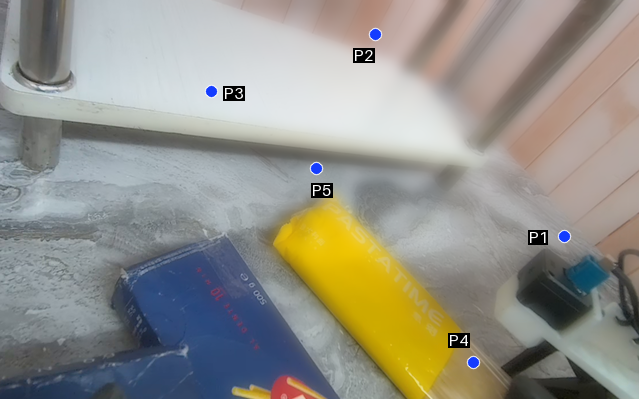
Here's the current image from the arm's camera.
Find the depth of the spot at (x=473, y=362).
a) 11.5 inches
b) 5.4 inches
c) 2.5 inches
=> a
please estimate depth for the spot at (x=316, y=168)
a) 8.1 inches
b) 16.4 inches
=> b
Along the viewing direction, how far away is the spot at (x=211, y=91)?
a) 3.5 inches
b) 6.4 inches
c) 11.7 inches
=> c
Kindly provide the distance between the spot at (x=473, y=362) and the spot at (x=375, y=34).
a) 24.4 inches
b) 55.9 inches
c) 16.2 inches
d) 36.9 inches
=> a
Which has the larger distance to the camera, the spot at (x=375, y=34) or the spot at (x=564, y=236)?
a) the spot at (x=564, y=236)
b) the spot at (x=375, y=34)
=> b
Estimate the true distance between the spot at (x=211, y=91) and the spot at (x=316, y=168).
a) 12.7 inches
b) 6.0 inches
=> b
